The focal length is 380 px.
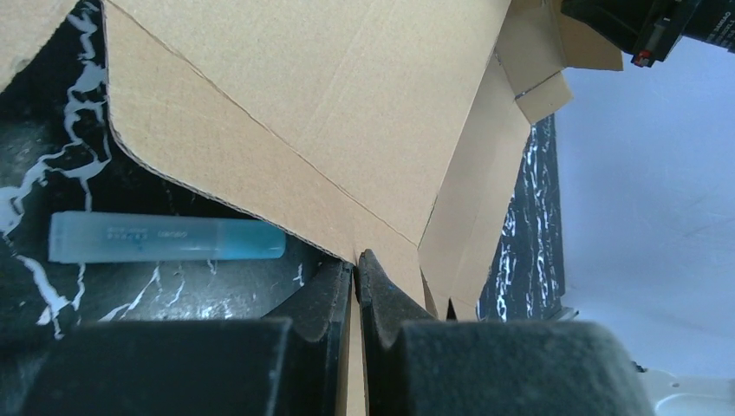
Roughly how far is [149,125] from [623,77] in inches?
30.61

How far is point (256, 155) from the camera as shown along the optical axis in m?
0.125

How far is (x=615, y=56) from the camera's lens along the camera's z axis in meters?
0.375

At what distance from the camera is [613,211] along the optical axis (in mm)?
662

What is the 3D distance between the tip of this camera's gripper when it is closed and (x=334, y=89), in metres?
0.072

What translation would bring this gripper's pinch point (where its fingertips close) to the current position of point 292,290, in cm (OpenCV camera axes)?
(-4.5, 3.8, 11.2)

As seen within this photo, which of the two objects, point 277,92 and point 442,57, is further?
point 442,57

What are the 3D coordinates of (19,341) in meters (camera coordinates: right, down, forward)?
(-0.147, 0.056, 0.160)

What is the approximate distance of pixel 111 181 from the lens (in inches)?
7.35

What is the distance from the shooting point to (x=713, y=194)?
57.3cm

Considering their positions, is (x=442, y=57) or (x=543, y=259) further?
(x=543, y=259)

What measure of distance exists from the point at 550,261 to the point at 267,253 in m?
0.566

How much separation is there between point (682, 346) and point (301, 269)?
0.692 m

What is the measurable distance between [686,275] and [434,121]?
0.641m

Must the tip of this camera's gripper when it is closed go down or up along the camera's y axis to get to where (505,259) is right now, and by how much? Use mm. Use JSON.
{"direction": "down", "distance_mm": 48}

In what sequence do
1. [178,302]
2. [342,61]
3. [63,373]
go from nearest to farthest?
[63,373]
[342,61]
[178,302]

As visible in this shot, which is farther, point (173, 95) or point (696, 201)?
point (696, 201)

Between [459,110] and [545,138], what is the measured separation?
1.650 ft

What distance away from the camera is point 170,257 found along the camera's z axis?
19.2cm

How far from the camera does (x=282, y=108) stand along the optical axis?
0.143 metres

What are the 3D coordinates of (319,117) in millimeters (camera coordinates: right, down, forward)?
(-17, -39, 156)

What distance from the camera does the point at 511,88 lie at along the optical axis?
41.6 centimetres

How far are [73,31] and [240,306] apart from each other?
0.168 m

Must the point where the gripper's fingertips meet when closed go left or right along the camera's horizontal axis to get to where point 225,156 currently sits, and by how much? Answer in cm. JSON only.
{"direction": "left", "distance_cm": 3.8}

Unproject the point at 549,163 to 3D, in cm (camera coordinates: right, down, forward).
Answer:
(33.5, -8.6, 66.1)

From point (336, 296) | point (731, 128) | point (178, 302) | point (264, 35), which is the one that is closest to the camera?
point (336, 296)

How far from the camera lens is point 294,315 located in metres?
0.080
